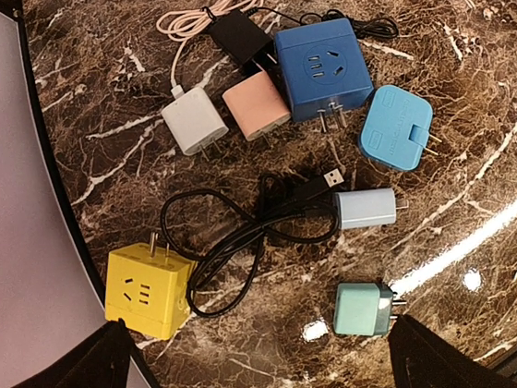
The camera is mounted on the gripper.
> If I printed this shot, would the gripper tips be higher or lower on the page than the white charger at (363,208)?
In the shot, the gripper tips appear lower than the white charger at (363,208).
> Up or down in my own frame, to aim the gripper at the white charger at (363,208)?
You'd move down.
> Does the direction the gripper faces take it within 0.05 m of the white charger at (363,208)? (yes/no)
No.
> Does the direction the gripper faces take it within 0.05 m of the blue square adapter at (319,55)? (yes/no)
No.
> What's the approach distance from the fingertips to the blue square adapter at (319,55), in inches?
It's 6.4 in.
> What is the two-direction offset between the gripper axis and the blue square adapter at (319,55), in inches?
Go 1.7 in right and 3.0 in up.
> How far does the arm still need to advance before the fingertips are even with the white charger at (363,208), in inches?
5.0 in in the pointing direction.
